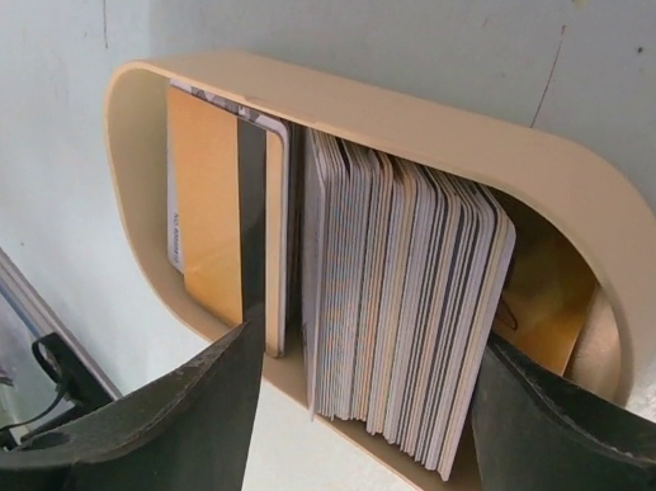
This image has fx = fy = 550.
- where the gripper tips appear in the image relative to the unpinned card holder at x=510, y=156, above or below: Below.
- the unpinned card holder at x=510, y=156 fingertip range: 6.2 centimeters.
